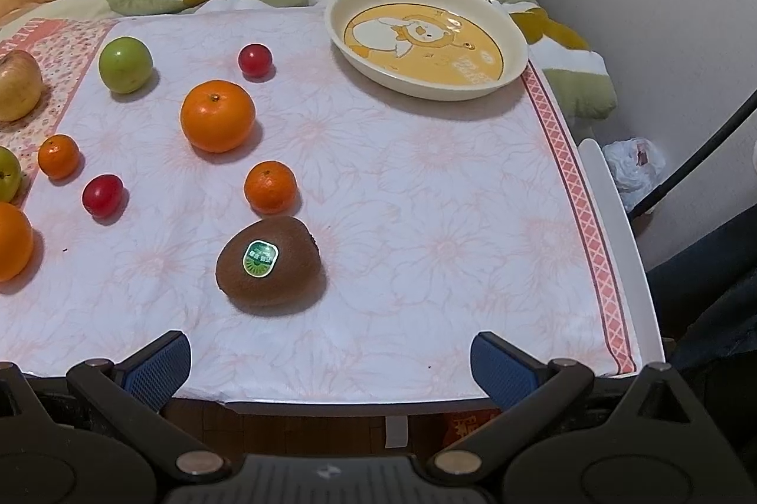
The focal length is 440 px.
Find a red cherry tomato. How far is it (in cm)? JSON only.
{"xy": [255, 61], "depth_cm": 37.0}
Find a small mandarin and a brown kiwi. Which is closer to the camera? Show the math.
Small mandarin: pixel (269, 187), depth ≈ 29.2 cm
Brown kiwi: pixel (269, 261), depth ≈ 24.8 cm
Compare the depths: 24.8 < 29.2
Closer to the camera: brown kiwi
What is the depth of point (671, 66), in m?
0.605
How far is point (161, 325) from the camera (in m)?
0.263
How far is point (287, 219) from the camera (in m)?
0.267
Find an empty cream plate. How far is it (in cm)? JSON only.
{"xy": [428, 40], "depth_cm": 41.6}
